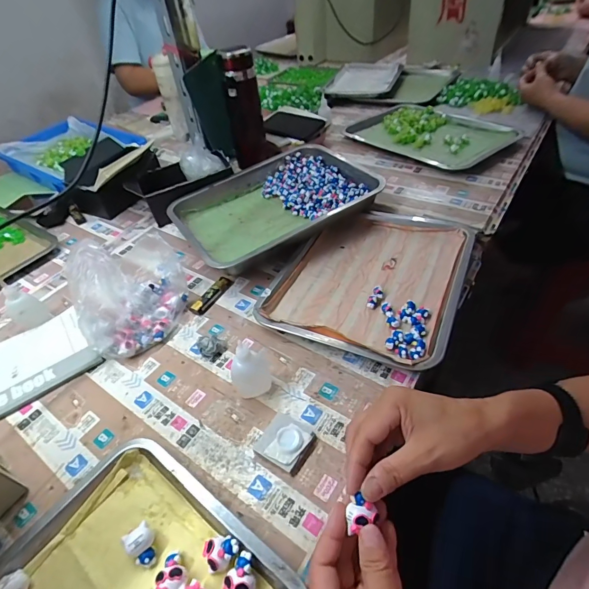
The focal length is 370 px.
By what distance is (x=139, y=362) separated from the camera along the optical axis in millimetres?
509

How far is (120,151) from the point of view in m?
0.838

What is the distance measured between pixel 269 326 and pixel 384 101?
2.299ft

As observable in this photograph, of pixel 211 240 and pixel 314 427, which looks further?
pixel 211 240

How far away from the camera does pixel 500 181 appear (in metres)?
0.672

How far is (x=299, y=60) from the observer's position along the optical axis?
1.151 meters

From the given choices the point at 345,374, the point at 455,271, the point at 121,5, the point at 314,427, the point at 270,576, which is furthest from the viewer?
the point at 121,5

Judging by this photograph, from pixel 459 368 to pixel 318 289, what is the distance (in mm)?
1052

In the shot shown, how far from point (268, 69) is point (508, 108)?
28.32 inches

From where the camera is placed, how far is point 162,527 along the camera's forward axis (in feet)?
1.162

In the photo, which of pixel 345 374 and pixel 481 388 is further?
pixel 481 388

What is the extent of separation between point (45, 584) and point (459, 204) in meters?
0.718

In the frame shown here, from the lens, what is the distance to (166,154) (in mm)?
912

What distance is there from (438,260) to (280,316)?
0.263 m

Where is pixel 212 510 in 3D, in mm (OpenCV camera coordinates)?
(-76, 201, 346)

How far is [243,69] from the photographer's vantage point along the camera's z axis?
666mm

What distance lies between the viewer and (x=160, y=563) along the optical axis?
333 millimetres

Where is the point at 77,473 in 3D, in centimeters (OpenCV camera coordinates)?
(-23.6, 19.5, 40.5)

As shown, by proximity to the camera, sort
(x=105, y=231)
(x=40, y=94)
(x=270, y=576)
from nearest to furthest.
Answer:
(x=270, y=576), (x=105, y=231), (x=40, y=94)

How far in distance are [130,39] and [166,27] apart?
0.703m

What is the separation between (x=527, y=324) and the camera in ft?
4.289

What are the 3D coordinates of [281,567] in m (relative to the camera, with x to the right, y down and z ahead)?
(-0.011, 0.227, 0.309)

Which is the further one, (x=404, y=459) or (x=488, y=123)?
(x=488, y=123)
